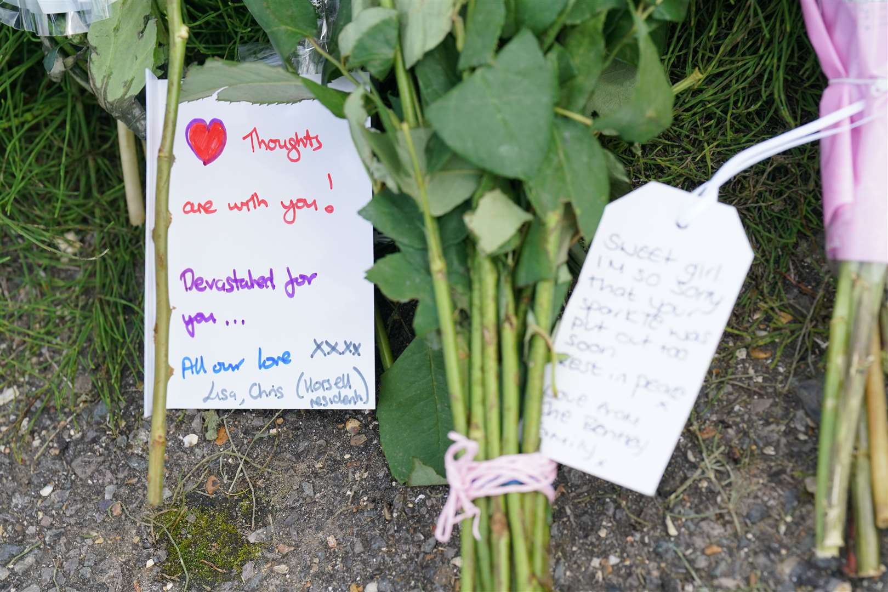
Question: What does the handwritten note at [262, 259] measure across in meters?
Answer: 0.11 metres.

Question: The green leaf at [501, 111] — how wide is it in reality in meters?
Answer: 0.05 metres.

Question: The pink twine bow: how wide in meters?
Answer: 0.04 metres.

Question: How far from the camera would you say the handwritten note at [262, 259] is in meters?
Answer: 0.51 metres.

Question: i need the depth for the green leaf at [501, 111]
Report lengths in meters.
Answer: 0.38 metres.

